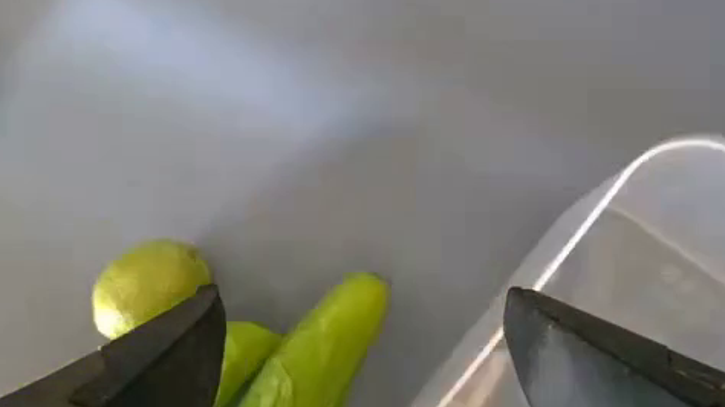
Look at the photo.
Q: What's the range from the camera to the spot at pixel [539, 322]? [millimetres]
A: It's about 93 millimetres away.
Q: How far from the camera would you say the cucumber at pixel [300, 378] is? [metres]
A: It's roughly 0.215 metres from the lens.
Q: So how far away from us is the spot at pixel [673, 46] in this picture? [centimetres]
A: 25.4 centimetres.
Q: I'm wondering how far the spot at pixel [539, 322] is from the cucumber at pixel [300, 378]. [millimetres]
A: My estimate is 147 millimetres.
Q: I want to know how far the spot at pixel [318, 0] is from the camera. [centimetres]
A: The depth is 27.3 centimetres.
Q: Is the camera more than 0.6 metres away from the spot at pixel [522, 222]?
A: no
